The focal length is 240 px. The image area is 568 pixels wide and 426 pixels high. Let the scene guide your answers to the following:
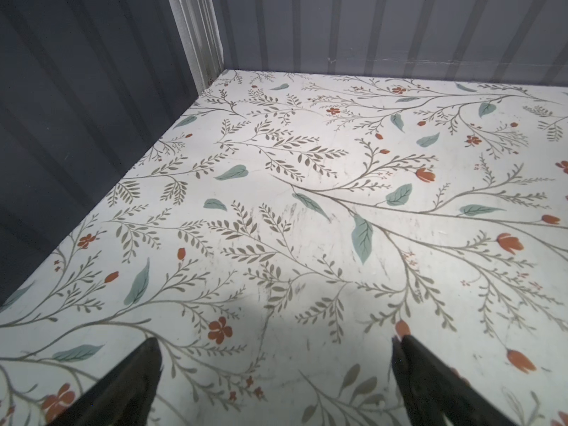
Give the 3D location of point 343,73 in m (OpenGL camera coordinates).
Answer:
(0.095, 0.209, -0.386)

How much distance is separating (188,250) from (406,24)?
1.240 feet

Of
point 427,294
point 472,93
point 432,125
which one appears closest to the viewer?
point 427,294

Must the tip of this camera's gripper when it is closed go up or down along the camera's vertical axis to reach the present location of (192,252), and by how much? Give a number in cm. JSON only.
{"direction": "up", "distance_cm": 2.3}

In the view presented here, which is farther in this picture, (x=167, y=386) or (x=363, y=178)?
(x=363, y=178)

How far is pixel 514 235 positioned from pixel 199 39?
0.459 meters

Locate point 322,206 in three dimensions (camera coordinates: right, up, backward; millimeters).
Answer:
(32, 5, -199)

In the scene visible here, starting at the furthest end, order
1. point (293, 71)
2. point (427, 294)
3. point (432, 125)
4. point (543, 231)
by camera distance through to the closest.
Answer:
point (293, 71) > point (432, 125) > point (543, 231) > point (427, 294)

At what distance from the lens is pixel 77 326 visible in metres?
0.151

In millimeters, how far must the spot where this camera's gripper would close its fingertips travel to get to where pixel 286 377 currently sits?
47

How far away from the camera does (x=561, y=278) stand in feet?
0.500

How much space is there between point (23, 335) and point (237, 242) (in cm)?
14.6

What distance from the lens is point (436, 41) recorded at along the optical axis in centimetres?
32.6

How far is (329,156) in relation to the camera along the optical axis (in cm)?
23.7

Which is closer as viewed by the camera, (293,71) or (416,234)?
(416,234)

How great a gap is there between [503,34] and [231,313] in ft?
1.423

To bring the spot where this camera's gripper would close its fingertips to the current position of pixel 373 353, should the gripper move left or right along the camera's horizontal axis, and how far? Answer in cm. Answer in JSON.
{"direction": "right", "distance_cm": 5.3}

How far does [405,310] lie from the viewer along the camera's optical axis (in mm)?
146

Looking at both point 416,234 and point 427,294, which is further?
point 416,234

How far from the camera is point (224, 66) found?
0.428m

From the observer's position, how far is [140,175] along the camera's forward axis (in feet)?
0.775

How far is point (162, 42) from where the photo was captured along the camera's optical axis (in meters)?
0.336

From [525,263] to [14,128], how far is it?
1.321 ft

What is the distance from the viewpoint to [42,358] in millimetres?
140

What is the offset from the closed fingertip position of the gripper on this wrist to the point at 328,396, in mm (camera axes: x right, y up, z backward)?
(26, -37, -29)

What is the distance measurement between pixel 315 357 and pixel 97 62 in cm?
34.0

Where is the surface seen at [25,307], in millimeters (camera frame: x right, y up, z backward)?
(-179, -61, -160)
